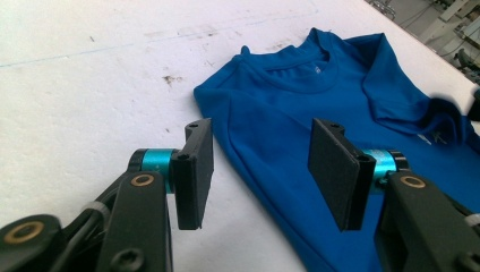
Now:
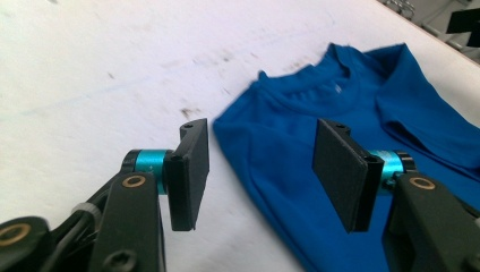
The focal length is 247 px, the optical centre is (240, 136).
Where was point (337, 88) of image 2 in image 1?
[317, 70]
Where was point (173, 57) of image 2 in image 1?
[157, 27]
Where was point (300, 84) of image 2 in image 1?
[282, 62]
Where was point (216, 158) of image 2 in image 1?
hidden
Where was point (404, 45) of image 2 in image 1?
[383, 35]
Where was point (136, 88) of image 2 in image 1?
[118, 53]
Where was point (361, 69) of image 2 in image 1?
[340, 54]
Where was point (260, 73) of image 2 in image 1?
[243, 47]
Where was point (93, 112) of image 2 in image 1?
[73, 72]
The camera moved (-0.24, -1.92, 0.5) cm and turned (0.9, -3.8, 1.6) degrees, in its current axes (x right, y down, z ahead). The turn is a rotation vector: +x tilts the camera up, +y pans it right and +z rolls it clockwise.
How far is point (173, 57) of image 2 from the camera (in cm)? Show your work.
Match in image 1: (157, 27)
Lens distortion: small
Without the rotation = (157, 27) rotated by (-0.9, 3.8, -1.6) degrees = (172, 36)
Parallax in y = 36 - 57 = -21 px
Pixels from centre = 36 - 136 = -100 px
Depth = (focal length × move down - pixels from centre × move ahead) / parallax = (247 × (-1.92) - (-100) × 0.5) / (-21) = (-474.24 - (-50)) / (-21) = -424.24 / (-21) = 20.2 cm
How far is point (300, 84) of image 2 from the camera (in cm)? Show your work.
Match in image 1: (282, 62)
Lens distortion: small
Without the rotation = (282, 62) rotated by (-0.9, 3.8, -1.6) degrees = (297, 64)
Parallax in y = 64 - 84 = -20 px
Pixels from centre = 64 - 136 = -72 px
Depth = (focal length × move down - pixels from centre × move ahead) / parallax = (247 × (-1.92) - (-72) × 0.5) / (-20) = (-474.24 - (-36)) / (-20) = -438.24 / (-20) = 21.9 cm
